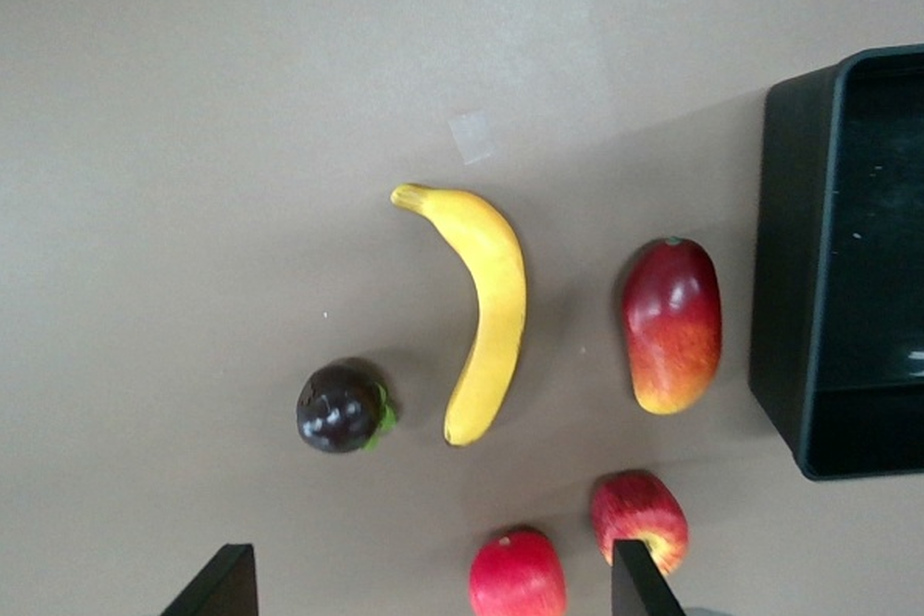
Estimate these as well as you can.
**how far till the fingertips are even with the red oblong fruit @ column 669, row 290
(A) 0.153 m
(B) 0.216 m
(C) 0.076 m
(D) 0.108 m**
B

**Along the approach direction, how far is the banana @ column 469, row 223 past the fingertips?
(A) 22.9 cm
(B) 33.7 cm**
A

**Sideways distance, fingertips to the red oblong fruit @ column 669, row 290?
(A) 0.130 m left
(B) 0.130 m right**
B

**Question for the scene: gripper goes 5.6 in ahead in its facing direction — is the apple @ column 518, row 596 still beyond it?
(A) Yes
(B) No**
A

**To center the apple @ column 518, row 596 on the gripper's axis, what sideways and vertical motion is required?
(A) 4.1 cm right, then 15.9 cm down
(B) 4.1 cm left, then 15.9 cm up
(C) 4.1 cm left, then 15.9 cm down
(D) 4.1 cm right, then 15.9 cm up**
A

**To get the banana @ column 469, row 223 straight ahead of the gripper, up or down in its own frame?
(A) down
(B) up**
B

